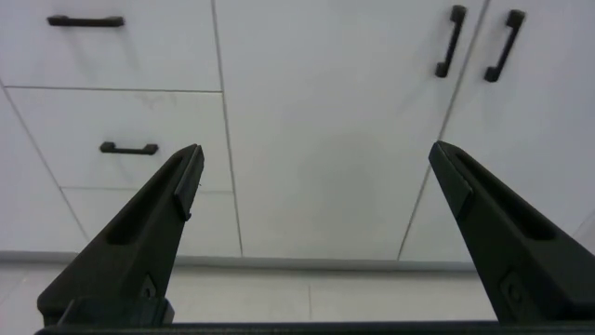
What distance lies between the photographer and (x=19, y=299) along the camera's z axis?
781 mm

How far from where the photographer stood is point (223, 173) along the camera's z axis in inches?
24.35

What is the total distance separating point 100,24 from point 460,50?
54.9cm

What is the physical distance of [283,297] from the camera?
804 mm

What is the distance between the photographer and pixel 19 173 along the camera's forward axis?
0.627m

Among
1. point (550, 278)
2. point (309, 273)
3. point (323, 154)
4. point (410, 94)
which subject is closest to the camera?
point (550, 278)

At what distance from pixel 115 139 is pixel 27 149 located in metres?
0.185

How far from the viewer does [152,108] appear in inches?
21.24

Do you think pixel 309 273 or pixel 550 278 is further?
pixel 309 273

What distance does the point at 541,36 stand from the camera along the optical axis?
0.472 meters

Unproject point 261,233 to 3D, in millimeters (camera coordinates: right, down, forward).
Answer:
(-86, 143, 719)

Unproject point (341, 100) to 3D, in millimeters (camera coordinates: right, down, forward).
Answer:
(75, -125, 532)

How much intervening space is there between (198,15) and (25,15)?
0.261m

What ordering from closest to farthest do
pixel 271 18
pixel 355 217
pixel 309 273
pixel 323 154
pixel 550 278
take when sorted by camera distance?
pixel 550 278 → pixel 271 18 → pixel 323 154 → pixel 355 217 → pixel 309 273

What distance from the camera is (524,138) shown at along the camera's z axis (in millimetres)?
575

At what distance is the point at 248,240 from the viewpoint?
73.4cm

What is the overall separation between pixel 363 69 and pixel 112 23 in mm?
384

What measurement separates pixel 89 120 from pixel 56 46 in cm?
12.8

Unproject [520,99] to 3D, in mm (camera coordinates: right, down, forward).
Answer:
(384, -126, 530)

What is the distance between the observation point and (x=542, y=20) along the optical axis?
0.459 meters

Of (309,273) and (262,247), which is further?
(309,273)

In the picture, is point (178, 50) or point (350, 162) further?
point (350, 162)

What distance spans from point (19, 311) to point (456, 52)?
44.01 inches
